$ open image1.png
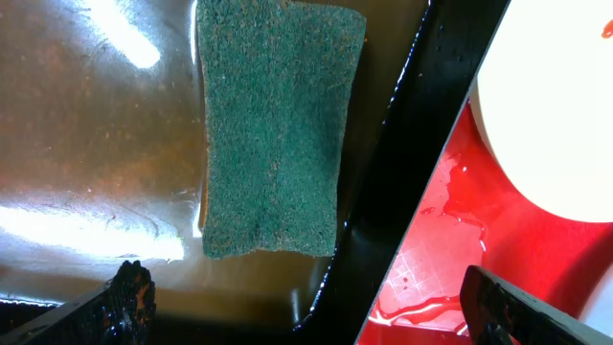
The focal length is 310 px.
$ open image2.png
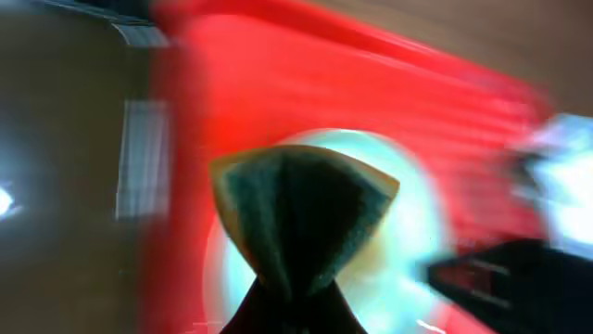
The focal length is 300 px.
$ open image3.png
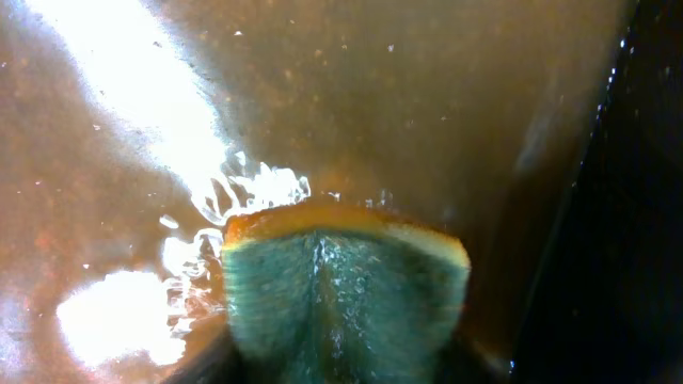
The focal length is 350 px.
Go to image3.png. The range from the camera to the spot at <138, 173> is 8.9 cm.
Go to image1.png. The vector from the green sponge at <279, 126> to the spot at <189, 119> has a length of 3.7 cm.
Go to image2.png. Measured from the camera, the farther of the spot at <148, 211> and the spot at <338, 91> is the spot at <338, 91>.
